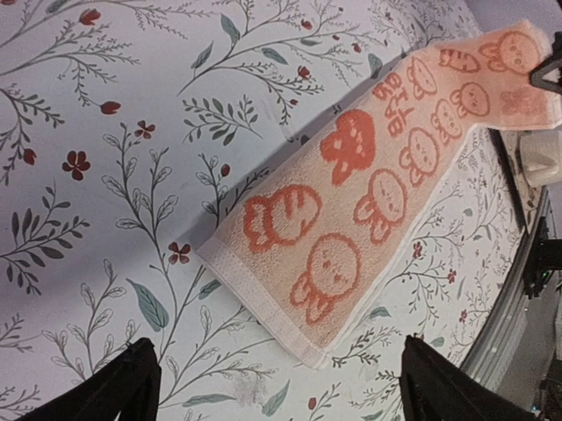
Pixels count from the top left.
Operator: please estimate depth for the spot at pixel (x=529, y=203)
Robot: 41.9 cm
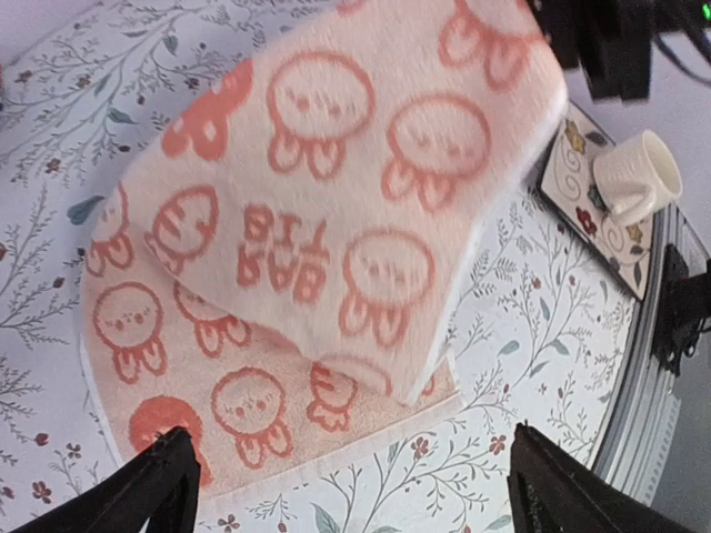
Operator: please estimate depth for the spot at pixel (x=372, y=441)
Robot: 24.6 cm
